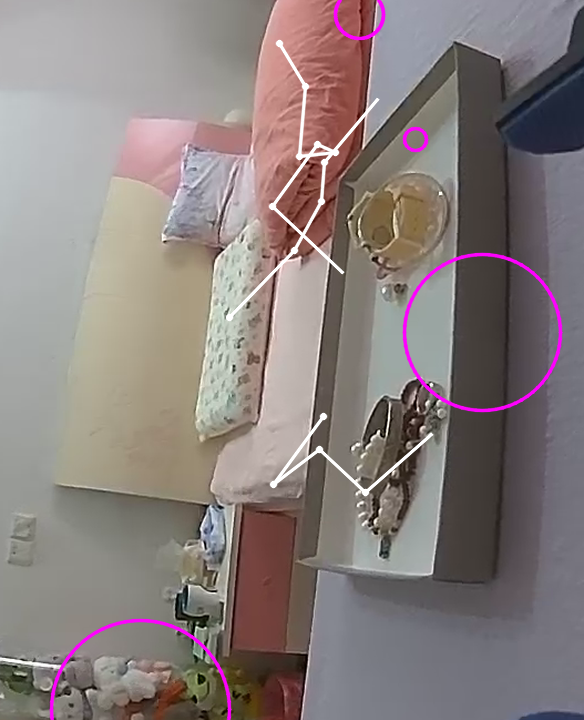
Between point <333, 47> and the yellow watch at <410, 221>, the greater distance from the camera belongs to point <333, 47>.
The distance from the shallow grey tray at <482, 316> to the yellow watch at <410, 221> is 0.12m.
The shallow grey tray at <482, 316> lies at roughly 0.34m from the camera.
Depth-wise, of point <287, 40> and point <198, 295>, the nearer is point <287, 40>.
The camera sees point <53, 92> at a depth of 2.62m.
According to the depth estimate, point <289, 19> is 1.51m from the camera.
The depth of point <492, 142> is 0.38m.
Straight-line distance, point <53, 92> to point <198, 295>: 1.14m.
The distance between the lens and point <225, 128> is 2.65m.
